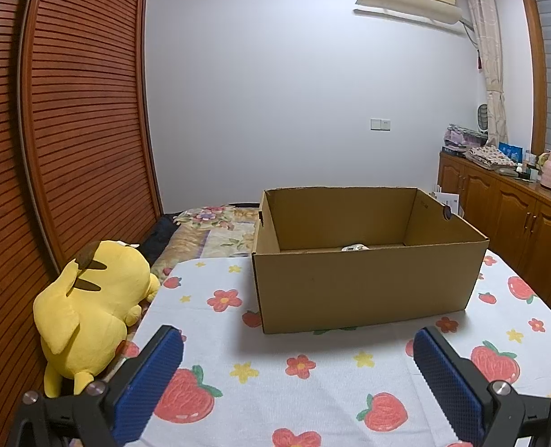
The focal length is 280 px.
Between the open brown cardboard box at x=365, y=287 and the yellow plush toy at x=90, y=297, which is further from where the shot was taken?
The yellow plush toy.

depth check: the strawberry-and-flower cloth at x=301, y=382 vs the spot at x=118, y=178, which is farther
The spot at x=118, y=178.

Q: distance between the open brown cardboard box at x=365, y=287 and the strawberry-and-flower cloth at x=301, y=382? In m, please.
0.130 metres.

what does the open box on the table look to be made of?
brown cardboard

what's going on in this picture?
two gripper fingers reach into view over a table with a fruit-and-flower print cover and an open box on it, in a room with a big yellow plush toy off to the left.

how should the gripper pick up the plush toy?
squeeze it gently around its soft body and lift slowly.

